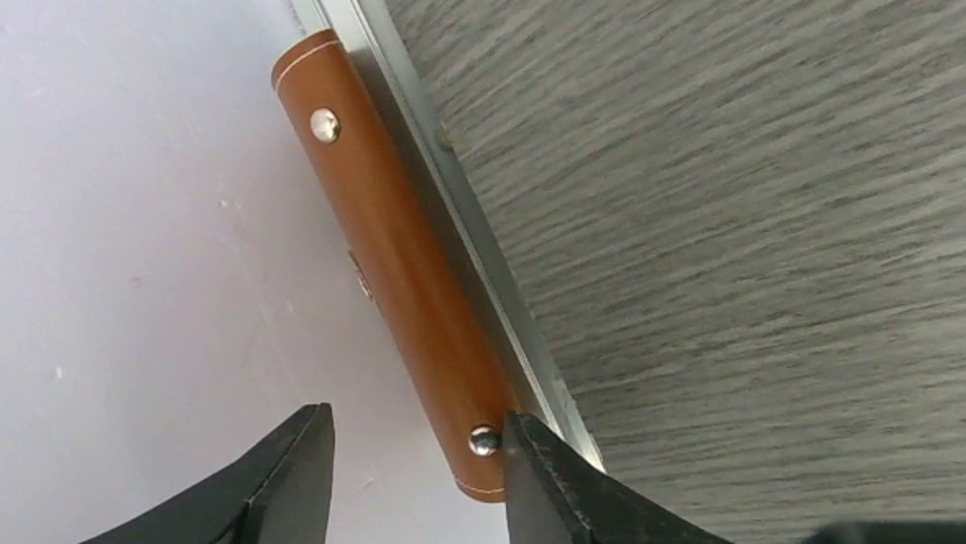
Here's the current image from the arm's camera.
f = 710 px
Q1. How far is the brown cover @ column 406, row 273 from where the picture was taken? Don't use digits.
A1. fourteen centimetres

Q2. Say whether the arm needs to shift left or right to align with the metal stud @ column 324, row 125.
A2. left

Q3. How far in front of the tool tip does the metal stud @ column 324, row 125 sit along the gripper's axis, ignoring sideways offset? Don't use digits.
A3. four centimetres

